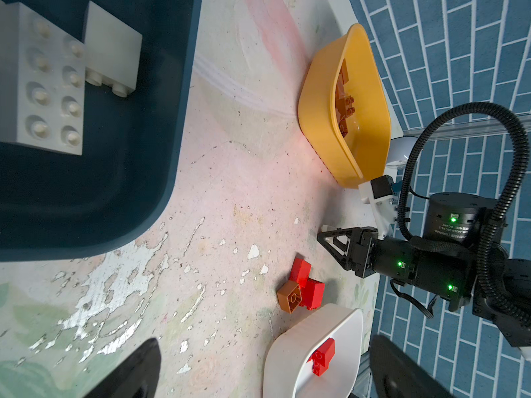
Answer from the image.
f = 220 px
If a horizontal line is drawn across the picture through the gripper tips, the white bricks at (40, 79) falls above it.
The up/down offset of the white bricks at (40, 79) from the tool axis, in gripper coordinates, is 3.7 in up.
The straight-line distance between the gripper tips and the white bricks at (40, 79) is 6.8 in.
